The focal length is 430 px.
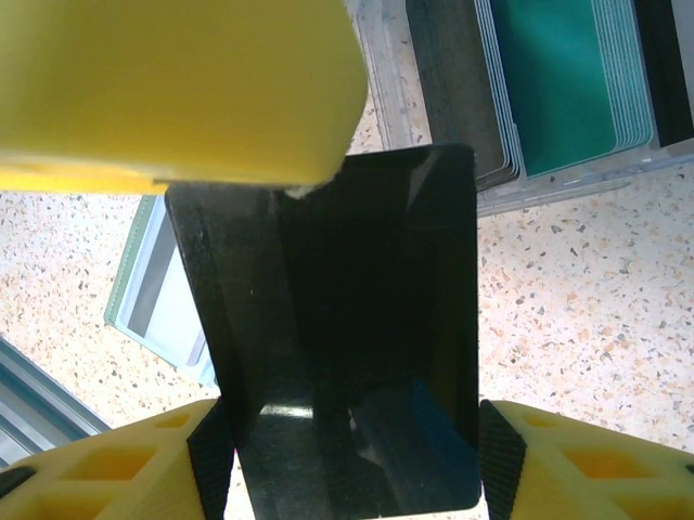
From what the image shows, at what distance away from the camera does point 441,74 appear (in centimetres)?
17.2

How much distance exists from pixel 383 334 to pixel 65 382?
0.277 m

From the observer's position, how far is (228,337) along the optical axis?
8.1 centimetres

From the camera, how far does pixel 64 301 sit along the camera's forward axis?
10.48 inches

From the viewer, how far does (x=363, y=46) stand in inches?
7.76

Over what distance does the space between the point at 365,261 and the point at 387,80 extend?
0.482ft

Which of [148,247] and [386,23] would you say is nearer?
[386,23]

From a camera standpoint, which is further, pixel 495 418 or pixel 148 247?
pixel 148 247

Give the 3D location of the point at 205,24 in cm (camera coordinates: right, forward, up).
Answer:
(-1.1, 3.3, 1.9)

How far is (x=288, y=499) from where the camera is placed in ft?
0.317

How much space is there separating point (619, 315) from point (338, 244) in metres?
0.156

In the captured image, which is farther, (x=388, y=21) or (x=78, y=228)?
(x=78, y=228)

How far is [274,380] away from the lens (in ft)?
0.278

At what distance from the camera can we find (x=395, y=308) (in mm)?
80

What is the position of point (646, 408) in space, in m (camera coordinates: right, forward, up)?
(0.126, 0.177, -0.061)

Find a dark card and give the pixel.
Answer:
(336, 325)

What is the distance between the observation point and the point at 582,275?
0.589 ft

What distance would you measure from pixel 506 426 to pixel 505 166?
8.7 centimetres

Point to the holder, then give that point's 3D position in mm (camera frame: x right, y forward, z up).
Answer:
[163,310], at (-103, 234, -25)
